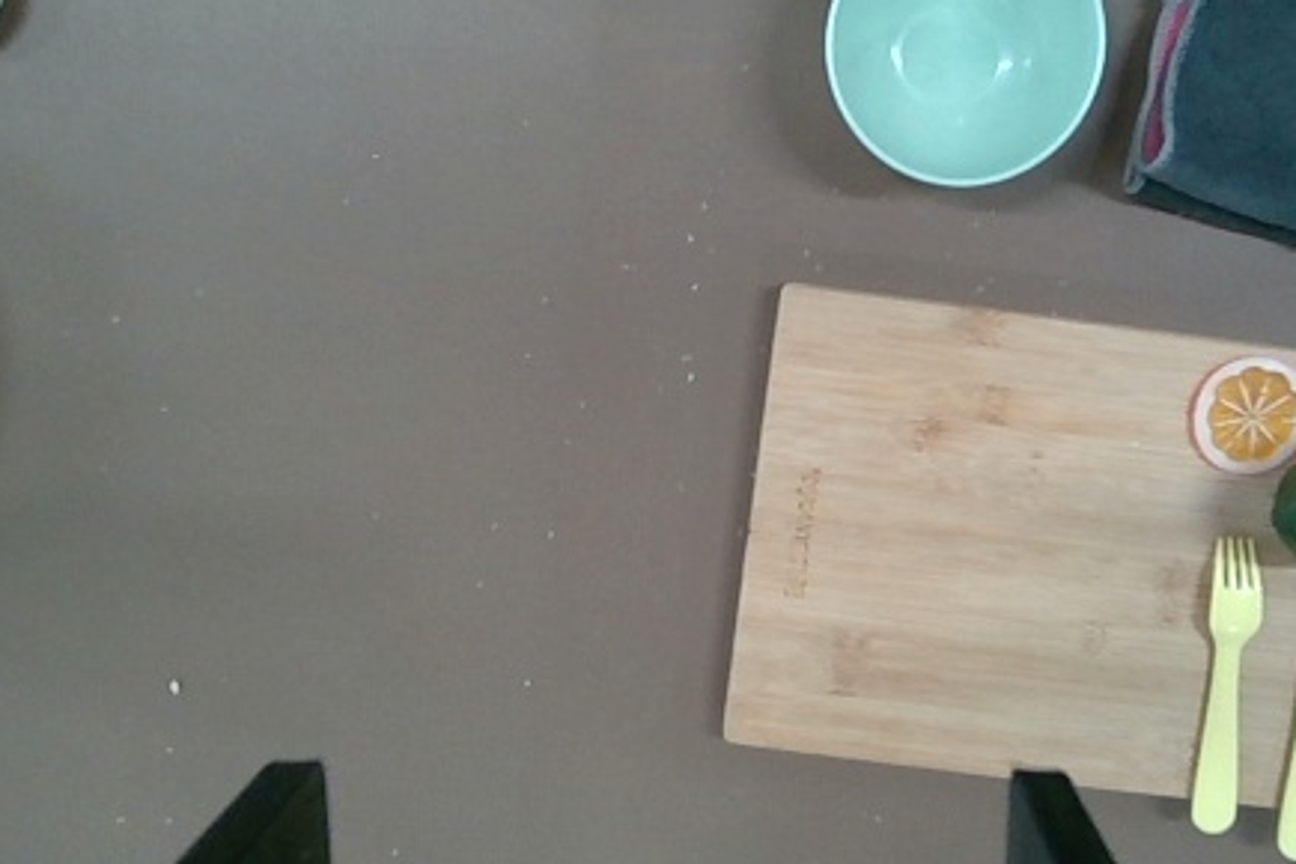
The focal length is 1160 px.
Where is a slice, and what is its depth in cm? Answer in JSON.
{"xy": [1255, 400], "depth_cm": 55.2}
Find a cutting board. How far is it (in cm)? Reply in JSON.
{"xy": [990, 513], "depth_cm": 56.9}
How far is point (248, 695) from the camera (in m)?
0.609
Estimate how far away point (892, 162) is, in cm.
50.9
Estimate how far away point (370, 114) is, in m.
0.556
